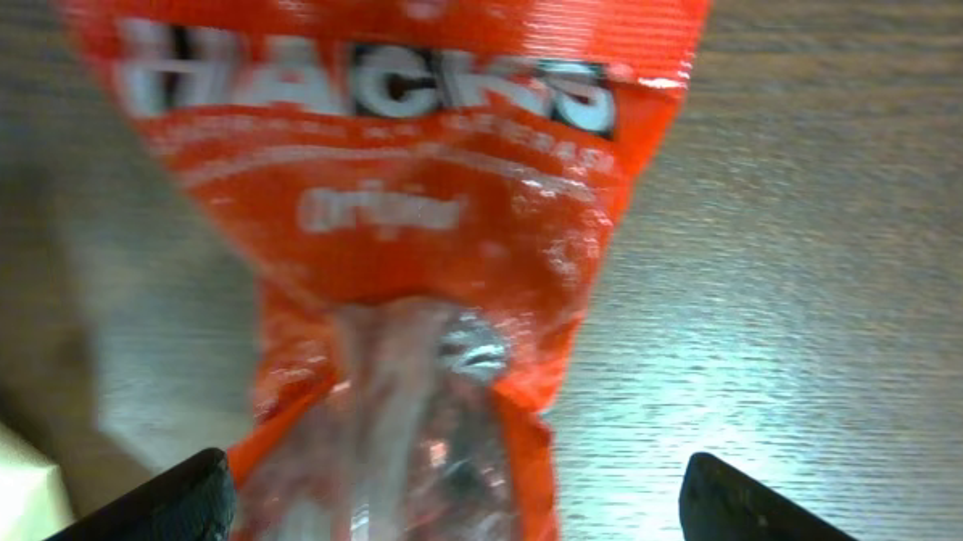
Looking down the gripper's axis, how far ahead of the tips is the red candy bag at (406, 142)? Reply in plain English. Around 3.7 cm forward.
sideways offset the red candy bag vs gripper
Reply in plain English. 1.0 cm left to line up with the red candy bag.
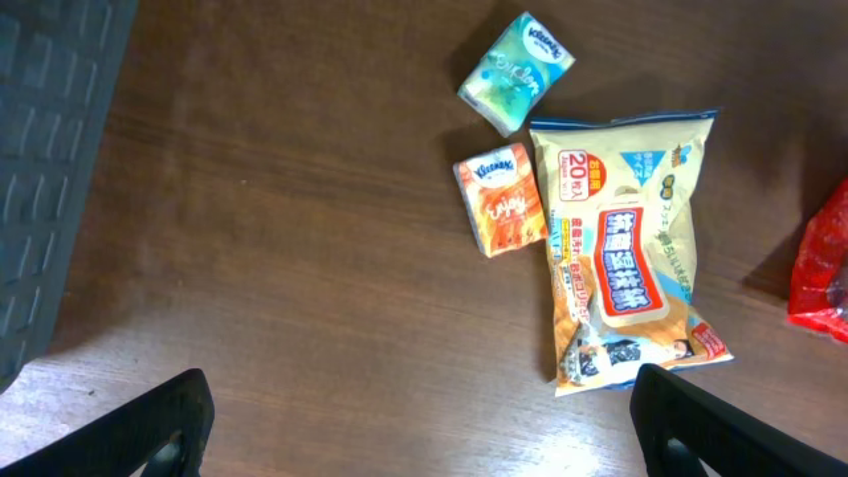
Looking down the gripper's axis, how far ahead of the tips is the red candy bag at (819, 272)? Reply in plain English. Around 23.9 cm forward.
sideways offset the red candy bag vs gripper
Reply in plain English. 33.0 cm right to line up with the red candy bag.
